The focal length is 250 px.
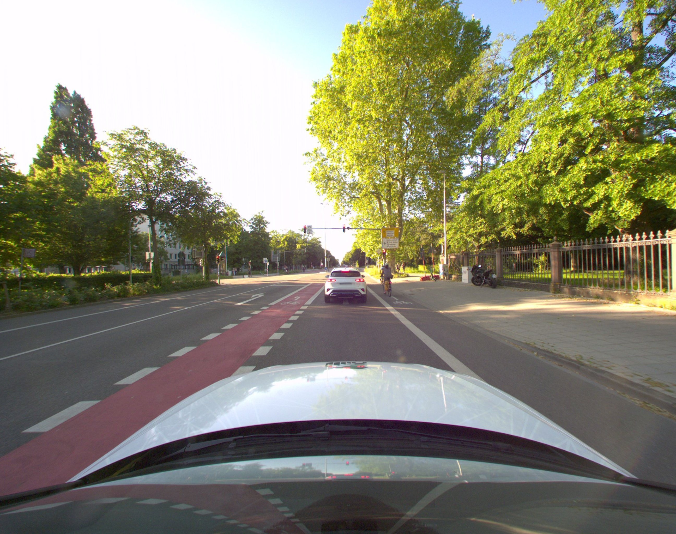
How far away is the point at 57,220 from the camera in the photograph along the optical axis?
17481 millimetres

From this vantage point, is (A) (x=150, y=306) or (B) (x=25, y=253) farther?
(B) (x=25, y=253)

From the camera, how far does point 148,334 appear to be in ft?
19.5

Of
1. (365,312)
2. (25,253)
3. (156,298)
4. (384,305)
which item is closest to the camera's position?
(365,312)

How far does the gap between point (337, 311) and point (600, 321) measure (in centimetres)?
674

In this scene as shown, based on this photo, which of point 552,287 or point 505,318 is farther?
point 552,287

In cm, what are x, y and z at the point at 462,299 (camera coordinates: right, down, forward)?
(494, 138, 1044)

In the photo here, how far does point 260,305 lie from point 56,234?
818 inches

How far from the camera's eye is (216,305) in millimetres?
10205

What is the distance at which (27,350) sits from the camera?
16.5 ft

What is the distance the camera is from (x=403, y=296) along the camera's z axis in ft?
42.6

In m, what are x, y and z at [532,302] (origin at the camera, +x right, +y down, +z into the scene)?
(6.43, 1.24, 8.55)

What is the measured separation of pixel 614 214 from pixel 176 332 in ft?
44.3

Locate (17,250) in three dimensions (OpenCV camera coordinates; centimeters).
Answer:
(-1941, -88, 1508)

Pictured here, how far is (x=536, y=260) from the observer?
11087mm

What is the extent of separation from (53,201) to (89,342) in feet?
75.3

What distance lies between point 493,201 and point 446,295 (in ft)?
15.5

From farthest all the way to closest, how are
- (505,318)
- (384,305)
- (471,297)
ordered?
(471,297) → (384,305) → (505,318)

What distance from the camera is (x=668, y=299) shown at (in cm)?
644

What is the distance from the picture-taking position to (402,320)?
282 inches

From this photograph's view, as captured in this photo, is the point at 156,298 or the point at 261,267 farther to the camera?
the point at 261,267

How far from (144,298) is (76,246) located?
10.4 meters

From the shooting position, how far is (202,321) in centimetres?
733
